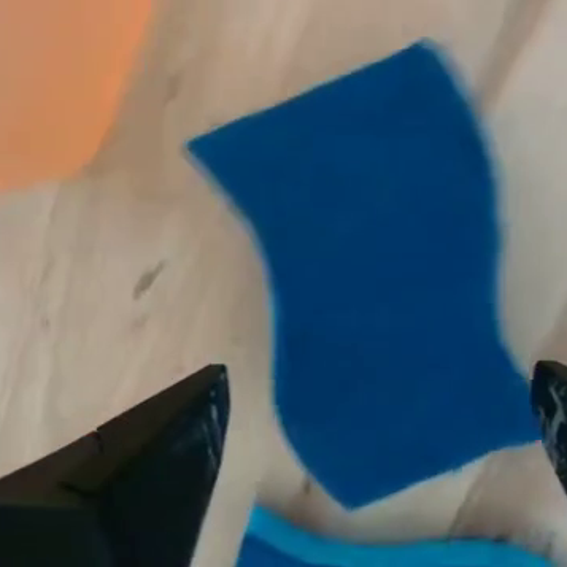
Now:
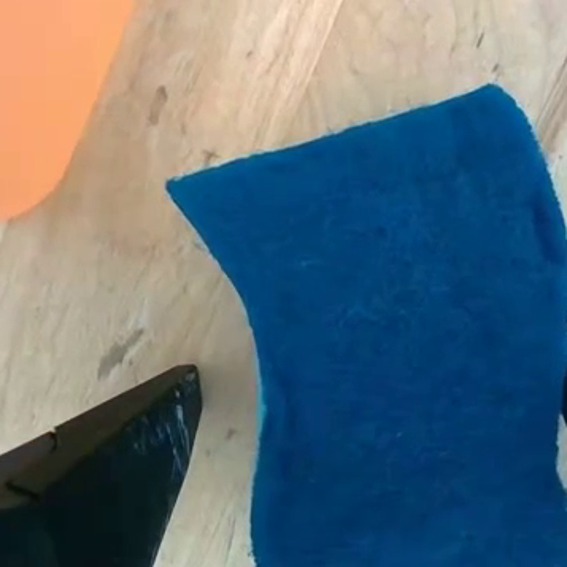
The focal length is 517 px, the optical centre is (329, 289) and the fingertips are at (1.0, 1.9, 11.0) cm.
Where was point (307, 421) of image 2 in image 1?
[307, 320]
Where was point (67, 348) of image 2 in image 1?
[110, 277]
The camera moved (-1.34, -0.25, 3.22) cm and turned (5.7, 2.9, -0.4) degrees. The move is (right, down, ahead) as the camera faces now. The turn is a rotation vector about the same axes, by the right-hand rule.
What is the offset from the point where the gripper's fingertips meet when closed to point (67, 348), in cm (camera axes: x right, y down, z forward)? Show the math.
Match in image 1: (110, 277)
Lens distortion: small
Corrected for the turn = (110, 277) rotated by (-5.7, -2.9, 0.4) degrees = (78, 327)
Disparity in y = 327 - 348 = -21 px
Pixels from centre = 327 - 289 = 38 px
Depth = (focal length · move down - pixels from centre · move ahead) / disparity = (517 · (-0.25) - 38 · 3.22) / (-21) = (-129.25 - 122.36) / (-21) = -251.61 / (-21) = 12.0 cm
Right of the camera = (x - centre x) · depth / focal length = (67 - 329) · 12.0 / 517 = -6.1 cm
Down from the camera = (y - centre y) · depth / focal length = (348 - 289) · 12.0 / 517 = 1.4 cm
Offset = (right, down, depth) - fingertips = (-6.1, 1.4, 12.0) - (1.0, 1.9, 11.0) = (-7.1, -0.5, 1.0) cm
If I closed now, would that point be between the fingertips? no
